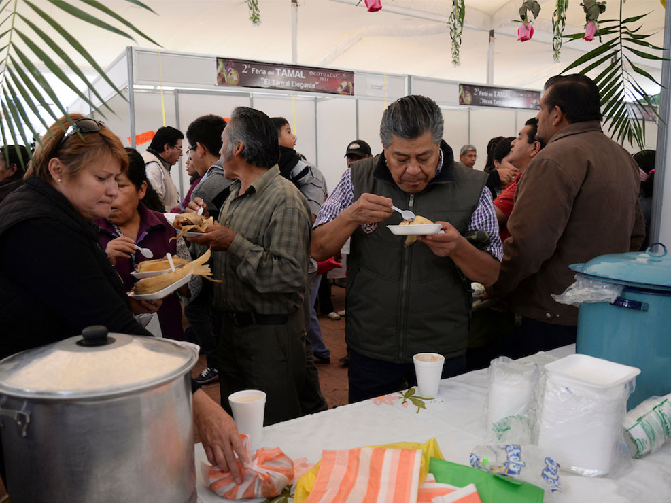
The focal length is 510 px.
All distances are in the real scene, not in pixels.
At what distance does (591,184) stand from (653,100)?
1290 mm

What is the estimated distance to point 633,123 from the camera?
2.74 m

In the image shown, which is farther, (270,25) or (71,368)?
(270,25)

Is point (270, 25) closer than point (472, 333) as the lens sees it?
No

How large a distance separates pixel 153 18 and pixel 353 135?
510 cm

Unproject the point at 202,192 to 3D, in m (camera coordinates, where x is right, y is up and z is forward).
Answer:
(-0.87, 0.38, 3.34)

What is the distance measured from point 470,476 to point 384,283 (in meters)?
1.00

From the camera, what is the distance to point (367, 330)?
6.84 ft

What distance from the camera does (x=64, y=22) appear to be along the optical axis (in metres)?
8.94

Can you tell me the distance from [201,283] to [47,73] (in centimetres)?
1340

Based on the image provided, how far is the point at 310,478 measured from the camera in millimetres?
1103

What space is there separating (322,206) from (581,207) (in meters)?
1.12

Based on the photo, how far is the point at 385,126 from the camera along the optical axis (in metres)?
1.96

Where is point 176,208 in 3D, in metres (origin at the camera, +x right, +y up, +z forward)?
(-1.00, 0.27, 3.20)

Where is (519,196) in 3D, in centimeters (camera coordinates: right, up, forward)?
(81, 24, 232)

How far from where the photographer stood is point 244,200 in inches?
94.4

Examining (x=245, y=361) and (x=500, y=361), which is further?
(x=245, y=361)

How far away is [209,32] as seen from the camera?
10954 mm

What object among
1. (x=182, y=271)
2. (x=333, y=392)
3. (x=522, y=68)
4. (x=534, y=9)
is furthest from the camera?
(x=522, y=68)

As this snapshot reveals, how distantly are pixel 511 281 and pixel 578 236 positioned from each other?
34 centimetres

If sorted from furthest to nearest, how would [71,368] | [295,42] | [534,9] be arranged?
[295,42], [534,9], [71,368]

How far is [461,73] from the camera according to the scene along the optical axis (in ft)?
52.3

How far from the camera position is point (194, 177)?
4.88 meters
